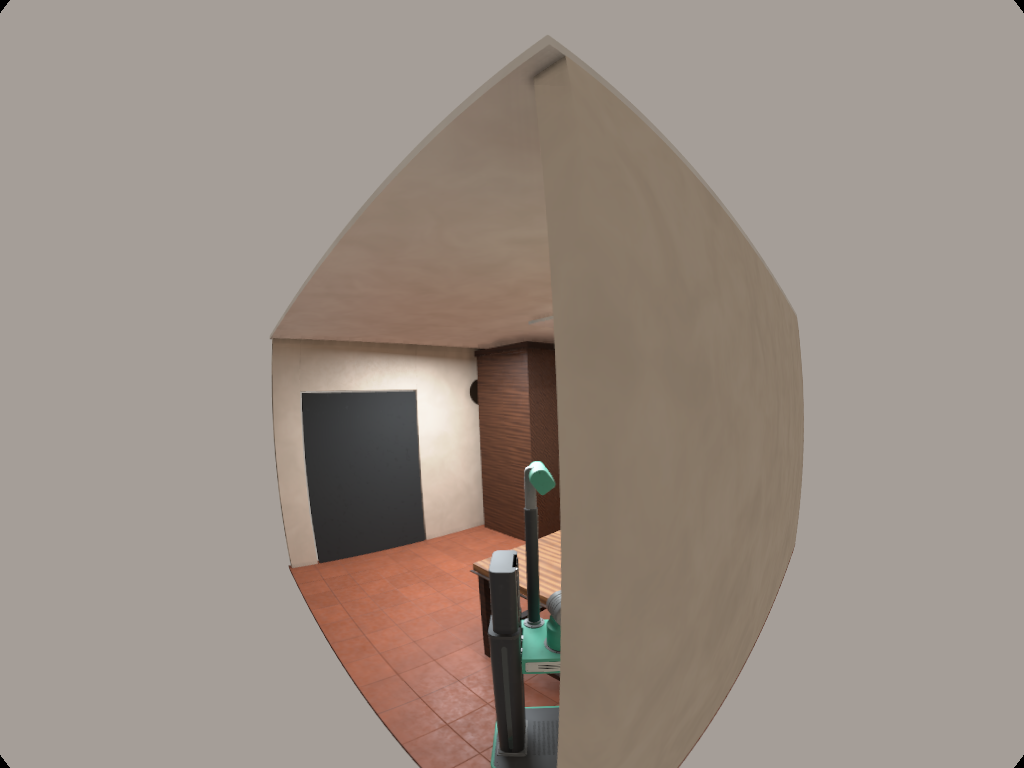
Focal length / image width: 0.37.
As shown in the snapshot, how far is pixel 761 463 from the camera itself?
143.9 centimetres

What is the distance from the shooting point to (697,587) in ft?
2.877

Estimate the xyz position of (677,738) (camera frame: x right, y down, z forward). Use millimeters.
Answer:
(660, 1413, 944)

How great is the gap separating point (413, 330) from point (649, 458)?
11.343 ft

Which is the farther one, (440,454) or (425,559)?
(440,454)

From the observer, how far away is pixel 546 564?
7.339 ft

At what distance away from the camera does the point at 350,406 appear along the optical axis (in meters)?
4.134

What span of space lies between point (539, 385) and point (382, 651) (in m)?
3.390

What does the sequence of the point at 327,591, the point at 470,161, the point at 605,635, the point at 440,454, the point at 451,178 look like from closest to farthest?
the point at 605,635, the point at 470,161, the point at 451,178, the point at 327,591, the point at 440,454

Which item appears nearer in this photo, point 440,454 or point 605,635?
point 605,635

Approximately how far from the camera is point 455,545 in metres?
4.497

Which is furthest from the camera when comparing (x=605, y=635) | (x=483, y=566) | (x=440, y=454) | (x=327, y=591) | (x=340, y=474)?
(x=440, y=454)

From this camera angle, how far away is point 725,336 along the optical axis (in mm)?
1063

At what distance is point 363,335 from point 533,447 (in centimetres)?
236.0

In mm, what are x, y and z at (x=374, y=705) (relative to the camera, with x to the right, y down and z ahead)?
(-835, 1952, 1625)

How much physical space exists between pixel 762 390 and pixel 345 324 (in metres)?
3.265

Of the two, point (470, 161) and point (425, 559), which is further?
point (425, 559)

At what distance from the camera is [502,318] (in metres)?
3.452

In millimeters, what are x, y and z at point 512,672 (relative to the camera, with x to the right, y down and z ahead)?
(2, 1078, 1141)

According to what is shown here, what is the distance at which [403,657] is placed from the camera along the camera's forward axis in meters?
2.175

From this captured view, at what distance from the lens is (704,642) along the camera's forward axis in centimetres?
98.3

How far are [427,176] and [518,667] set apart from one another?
1.759 metres

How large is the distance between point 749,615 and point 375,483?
402.1 centimetres
